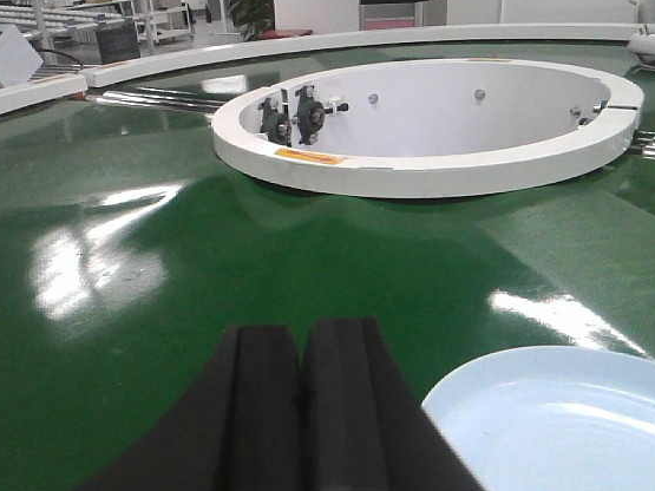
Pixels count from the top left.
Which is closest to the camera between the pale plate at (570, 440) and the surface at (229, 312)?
the pale plate at (570, 440)

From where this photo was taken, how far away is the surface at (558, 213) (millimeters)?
It's about 558 mm away.

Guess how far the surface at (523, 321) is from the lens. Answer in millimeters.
Estimated at 408 mm.

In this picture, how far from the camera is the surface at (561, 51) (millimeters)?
It's 1325 mm away.

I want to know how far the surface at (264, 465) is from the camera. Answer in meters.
The camera is 0.082 m from the surface at (264, 465).

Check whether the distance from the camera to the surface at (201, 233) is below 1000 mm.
Yes.

